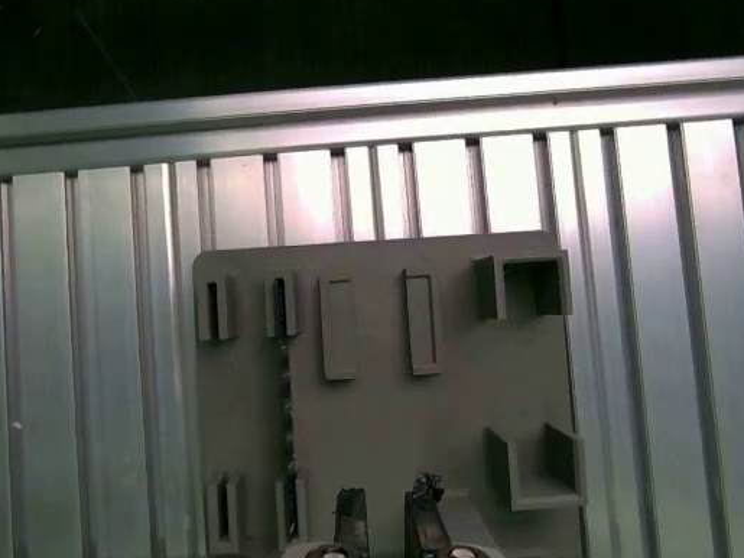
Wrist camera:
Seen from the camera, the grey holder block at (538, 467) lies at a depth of 0.314 m.
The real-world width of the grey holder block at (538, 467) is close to 0.048 m.
